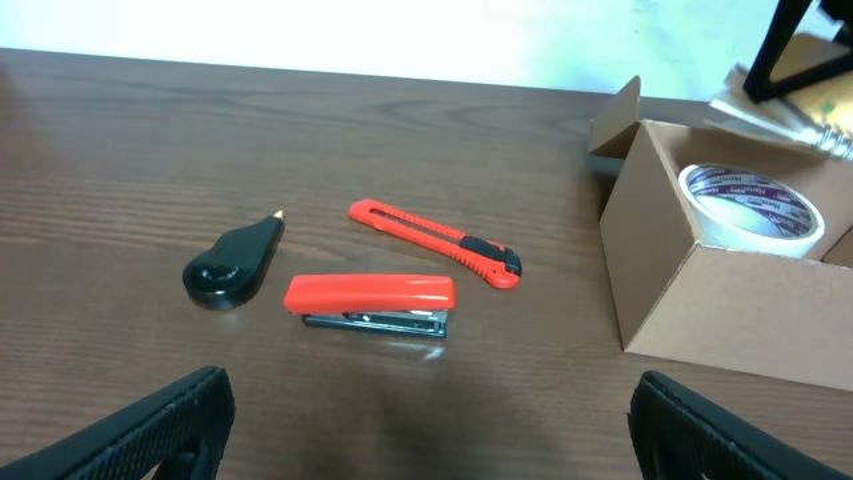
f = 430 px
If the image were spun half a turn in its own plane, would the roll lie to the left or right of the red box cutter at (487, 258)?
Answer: left
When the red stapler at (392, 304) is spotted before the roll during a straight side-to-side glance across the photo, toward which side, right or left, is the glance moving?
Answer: right
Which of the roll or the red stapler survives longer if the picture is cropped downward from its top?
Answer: the red stapler
